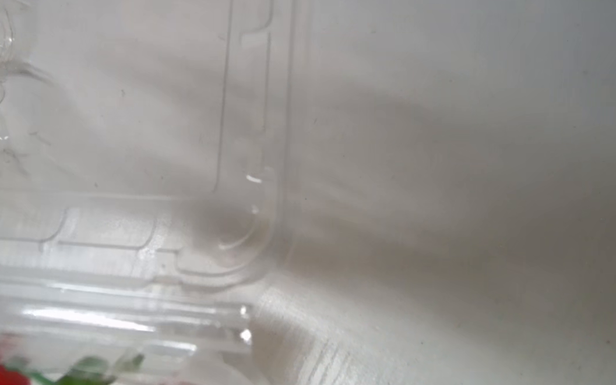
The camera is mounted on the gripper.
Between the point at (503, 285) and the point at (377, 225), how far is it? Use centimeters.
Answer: approx 5.2cm
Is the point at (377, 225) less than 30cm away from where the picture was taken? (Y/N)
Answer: Y
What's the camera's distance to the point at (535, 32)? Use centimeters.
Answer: 16.3cm, roughly.
